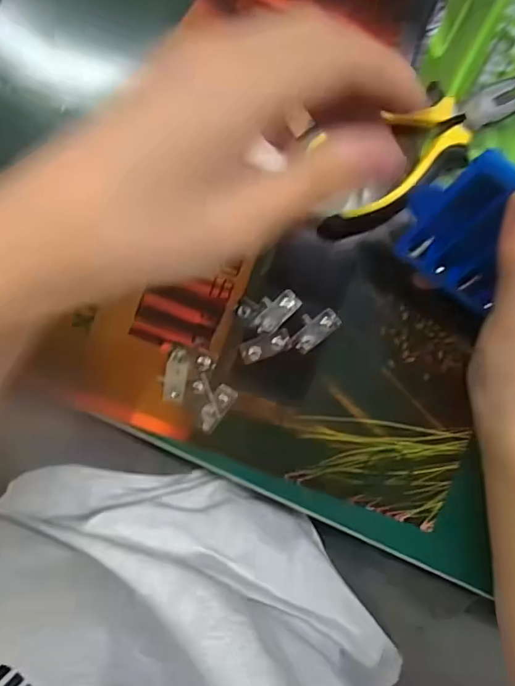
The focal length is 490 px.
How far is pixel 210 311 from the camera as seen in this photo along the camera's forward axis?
29.6 cm

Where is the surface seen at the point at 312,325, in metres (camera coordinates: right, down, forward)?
(0.033, -0.011, 0.297)

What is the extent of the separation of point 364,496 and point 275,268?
0.150 metres

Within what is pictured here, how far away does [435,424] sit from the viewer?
0.997 feet

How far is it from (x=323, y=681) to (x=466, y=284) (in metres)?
0.248

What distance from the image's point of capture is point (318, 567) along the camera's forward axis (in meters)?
0.404

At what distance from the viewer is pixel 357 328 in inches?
11.64

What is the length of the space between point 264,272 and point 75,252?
0.490 feet

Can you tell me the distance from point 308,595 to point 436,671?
0.149 m

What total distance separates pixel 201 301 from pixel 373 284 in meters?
0.103

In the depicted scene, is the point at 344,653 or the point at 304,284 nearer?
the point at 304,284

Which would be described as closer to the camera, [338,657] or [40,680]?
[40,680]

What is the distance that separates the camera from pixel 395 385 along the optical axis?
301 millimetres

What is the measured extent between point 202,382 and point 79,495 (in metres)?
0.171

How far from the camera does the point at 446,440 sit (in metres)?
0.304

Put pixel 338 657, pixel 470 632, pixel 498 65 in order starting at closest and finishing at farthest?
pixel 498 65 < pixel 338 657 < pixel 470 632

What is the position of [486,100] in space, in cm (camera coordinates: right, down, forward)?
(12.5, -13.3, 27.1)

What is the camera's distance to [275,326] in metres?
0.296

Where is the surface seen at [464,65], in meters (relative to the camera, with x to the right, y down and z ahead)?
(0.119, -0.160, 0.284)

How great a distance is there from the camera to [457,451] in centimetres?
30.2

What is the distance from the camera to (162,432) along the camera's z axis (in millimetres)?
303

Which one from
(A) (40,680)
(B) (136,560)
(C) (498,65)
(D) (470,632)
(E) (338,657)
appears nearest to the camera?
(A) (40,680)

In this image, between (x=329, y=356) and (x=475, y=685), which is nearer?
(x=329, y=356)
